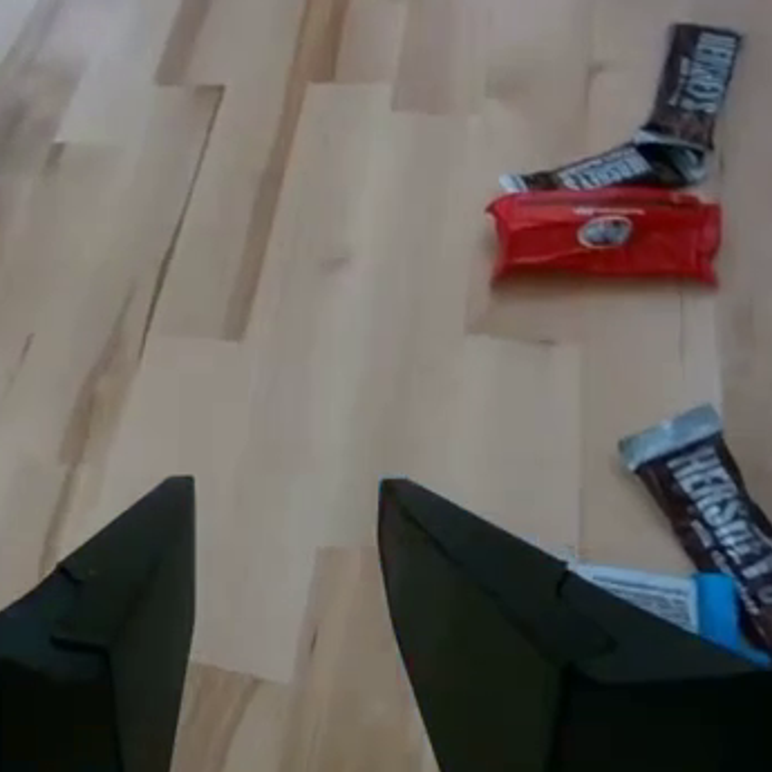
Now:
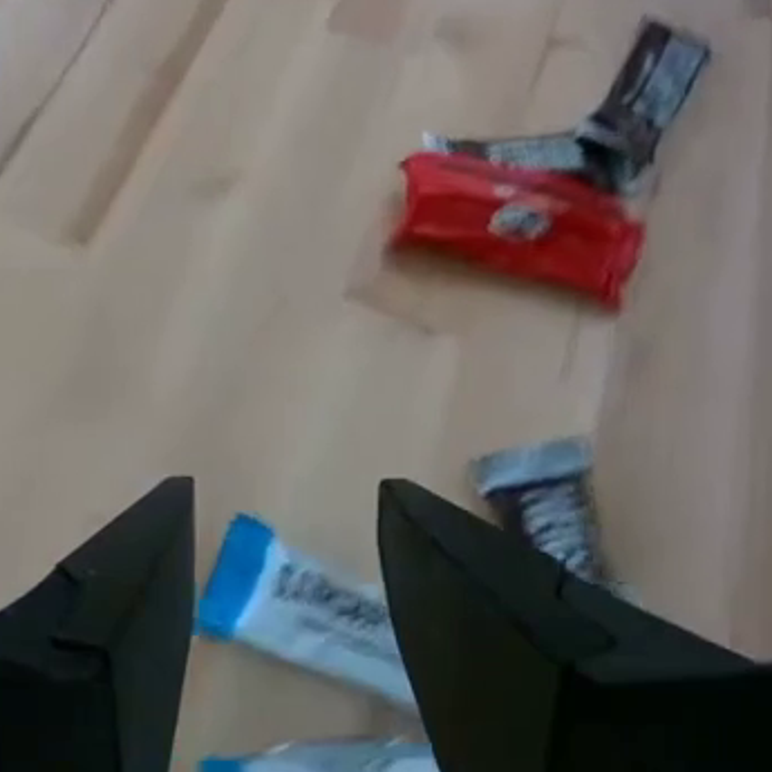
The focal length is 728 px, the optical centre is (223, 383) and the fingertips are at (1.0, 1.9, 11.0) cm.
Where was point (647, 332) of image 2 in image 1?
[747, 298]
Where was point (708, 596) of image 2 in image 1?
out of view
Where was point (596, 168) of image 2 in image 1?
[661, 167]
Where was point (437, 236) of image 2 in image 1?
[535, 262]
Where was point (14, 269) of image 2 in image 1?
[191, 371]
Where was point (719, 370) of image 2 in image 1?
out of view
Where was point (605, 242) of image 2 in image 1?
[687, 229]
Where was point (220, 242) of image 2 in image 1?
[350, 310]
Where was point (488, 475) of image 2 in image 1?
[635, 452]
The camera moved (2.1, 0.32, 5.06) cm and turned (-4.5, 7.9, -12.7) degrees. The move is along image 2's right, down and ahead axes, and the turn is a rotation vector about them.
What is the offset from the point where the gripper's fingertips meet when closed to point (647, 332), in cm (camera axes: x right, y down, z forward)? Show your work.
Match in image 1: (747, 298)
Lens distortion: small, but the point shifts too little to triangulate reliably
Estimated depth ~ 24.4 cm
Right of the camera ~ 14.4 cm
Down from the camera ~ -1.7 cm
Offset = (right, down, depth) - fingertips = (14.4, -1.7, 24.4) - (1.0, 1.9, 11.0) = (13.4, -3.6, 13.4) cm
Would the fingertips close on that exact spot? no
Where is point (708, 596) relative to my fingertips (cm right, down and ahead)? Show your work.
Match in image 1: out of view, so can't triangulate
Estimated depth ~ 20.8 cm
Right of the camera ~ 14.0 cm
Down from the camera ~ 6.2 cm
Offset = (right, down, depth) - fingertips = (14.0, 6.2, 20.8) - (1.0, 1.9, 11.0) = (13.0, 4.3, 9.8) cm
Would the fingertips close on that exact spot? no
